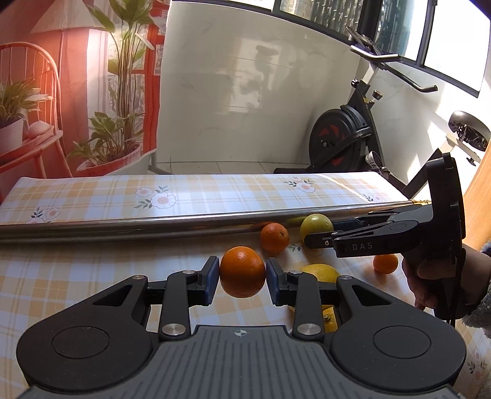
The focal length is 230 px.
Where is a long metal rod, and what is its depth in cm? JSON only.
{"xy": [239, 222], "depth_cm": 29.1}
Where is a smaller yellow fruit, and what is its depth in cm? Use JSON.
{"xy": [314, 223], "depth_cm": 29.2}
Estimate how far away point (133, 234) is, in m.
0.25
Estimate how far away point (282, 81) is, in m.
1.26
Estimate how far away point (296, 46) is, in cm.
112.7
